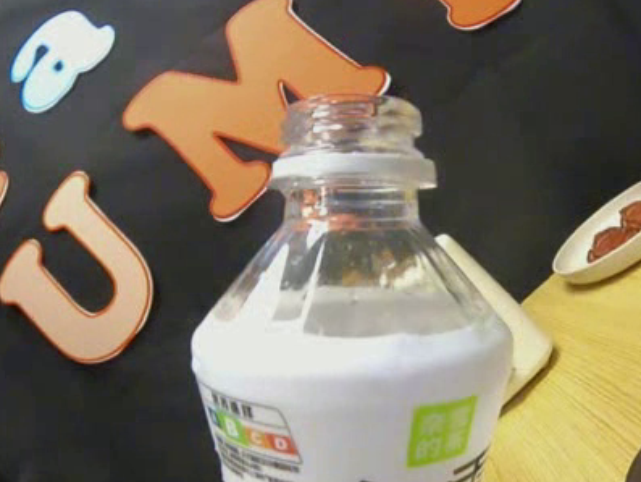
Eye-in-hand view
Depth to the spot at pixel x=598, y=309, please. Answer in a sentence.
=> The depth at the spot at pixel x=598, y=309 is 468 mm.
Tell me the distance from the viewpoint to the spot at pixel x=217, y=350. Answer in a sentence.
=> From the lens, the spot at pixel x=217, y=350 is about 81 mm away.
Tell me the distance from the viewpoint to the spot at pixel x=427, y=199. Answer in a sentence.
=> The spot at pixel x=427, y=199 appears at a camera distance of 746 mm.
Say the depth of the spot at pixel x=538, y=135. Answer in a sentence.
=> The camera sees the spot at pixel x=538, y=135 at a depth of 739 mm.
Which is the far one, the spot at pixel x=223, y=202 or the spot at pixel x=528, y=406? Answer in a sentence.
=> Measured from the camera, the farther of the spot at pixel x=223, y=202 and the spot at pixel x=528, y=406 is the spot at pixel x=223, y=202.
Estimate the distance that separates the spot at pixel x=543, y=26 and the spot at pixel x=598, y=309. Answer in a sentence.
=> The vector from the spot at pixel x=543, y=26 to the spot at pixel x=598, y=309 has a length of 579 mm.
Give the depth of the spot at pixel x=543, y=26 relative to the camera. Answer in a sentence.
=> From the look of it, the spot at pixel x=543, y=26 is 759 mm from the camera.
